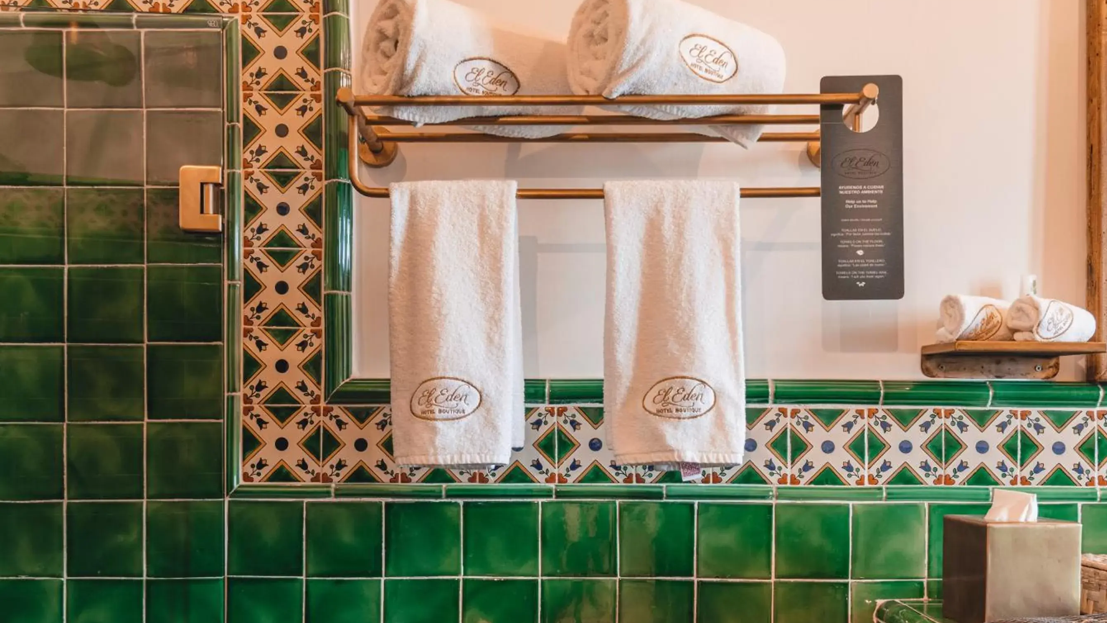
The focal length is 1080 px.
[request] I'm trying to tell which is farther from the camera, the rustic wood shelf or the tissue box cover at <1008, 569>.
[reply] Farther: the rustic wood shelf
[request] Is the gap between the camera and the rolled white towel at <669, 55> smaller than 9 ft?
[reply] yes
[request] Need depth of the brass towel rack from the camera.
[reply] It's roughly 4.4 ft from the lens.
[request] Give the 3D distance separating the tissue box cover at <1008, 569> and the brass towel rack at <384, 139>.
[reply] Roughly 2.9 ft in a straight line.
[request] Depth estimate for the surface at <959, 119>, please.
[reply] It's roughly 4.6 ft from the lens.
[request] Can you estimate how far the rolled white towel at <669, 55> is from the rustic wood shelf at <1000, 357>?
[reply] About 1.9 ft apart.
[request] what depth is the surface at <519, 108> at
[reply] It's about 4.3 ft away.
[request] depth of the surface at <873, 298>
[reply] Looks like 4.4 ft.
